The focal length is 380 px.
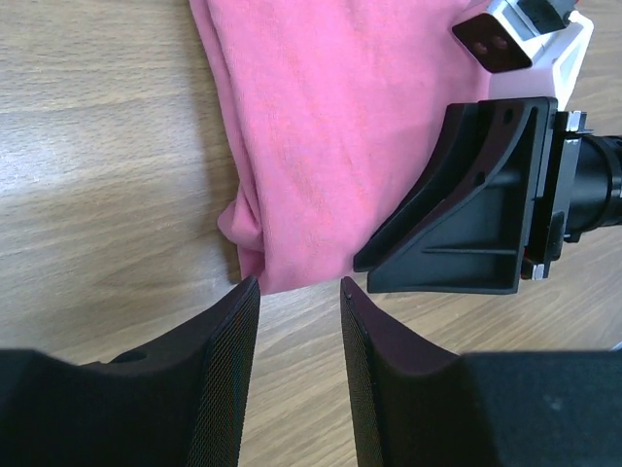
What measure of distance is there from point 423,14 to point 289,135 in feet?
0.395

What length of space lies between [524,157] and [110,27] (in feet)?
0.678

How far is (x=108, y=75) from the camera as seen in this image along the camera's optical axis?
171mm

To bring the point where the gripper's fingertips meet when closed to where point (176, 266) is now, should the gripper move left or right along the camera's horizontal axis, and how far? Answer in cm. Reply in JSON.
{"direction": "left", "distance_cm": 6.4}

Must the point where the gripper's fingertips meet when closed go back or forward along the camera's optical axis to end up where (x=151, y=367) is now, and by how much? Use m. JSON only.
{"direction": "back", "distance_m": 0.084}

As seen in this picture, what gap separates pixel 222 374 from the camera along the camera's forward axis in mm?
91

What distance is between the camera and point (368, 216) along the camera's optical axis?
217mm

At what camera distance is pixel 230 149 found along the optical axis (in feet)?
0.617

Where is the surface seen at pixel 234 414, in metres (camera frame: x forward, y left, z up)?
(0.105, 0.022, -0.049)

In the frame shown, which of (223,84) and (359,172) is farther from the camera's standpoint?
(359,172)

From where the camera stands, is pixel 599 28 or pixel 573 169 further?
pixel 599 28

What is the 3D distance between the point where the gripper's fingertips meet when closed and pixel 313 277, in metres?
0.061

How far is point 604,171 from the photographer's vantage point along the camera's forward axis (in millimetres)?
212

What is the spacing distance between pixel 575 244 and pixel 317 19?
14.45 inches

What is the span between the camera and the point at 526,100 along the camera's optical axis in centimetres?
18.2

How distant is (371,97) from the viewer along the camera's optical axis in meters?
0.216

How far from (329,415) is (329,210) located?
0.144m

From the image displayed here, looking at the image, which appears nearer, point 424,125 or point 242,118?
point 242,118

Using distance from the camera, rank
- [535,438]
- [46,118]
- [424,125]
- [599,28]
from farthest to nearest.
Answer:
[599,28], [424,125], [46,118], [535,438]

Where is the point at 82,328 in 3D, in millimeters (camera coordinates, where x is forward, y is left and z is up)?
(175, 108, -42)

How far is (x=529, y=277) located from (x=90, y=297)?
228 millimetres

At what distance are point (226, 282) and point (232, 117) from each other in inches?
3.42

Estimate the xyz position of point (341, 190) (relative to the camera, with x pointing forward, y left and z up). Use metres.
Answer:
(0.208, -0.015, 0.027)

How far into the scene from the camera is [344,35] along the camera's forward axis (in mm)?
206

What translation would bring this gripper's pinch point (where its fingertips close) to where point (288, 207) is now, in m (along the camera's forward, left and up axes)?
(0.042, 0.007, 0.032)

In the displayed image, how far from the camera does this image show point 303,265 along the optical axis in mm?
202

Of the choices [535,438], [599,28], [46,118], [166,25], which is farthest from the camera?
[599,28]
